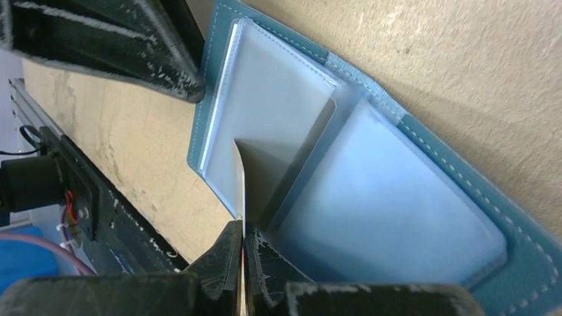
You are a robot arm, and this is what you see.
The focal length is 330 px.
Judging by eye, the card holder seen at <516, 293> is 9 centimeters from the camera.
For alignment with the card holder seen at <516, 293>, the direction of travel is right.
